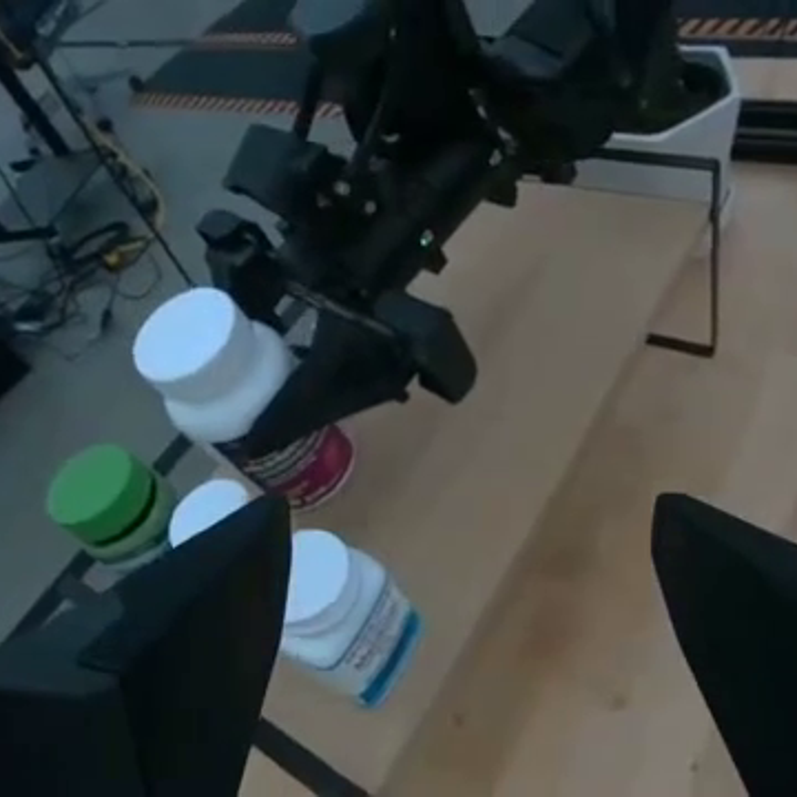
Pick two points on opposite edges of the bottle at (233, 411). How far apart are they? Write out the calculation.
True size ≈ 5.6 cm
Edges: (202, 443), (288, 357)
Apparent size = sqrt((288 - 202)^2 + (443 - 357)^2) = 122 px
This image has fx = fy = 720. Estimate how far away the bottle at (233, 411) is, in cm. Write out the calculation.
Distance from the camera = focal length * true size / apparent size = 720 * 5.6 / 122 = 33.0 cm
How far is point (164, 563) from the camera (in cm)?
8.1
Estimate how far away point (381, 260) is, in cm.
33.8
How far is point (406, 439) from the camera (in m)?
0.413
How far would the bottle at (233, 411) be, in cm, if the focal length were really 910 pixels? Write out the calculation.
Distance from the camera = focal length * true size / apparent size = 910 * 5.6 / 122 = 41.8 cm
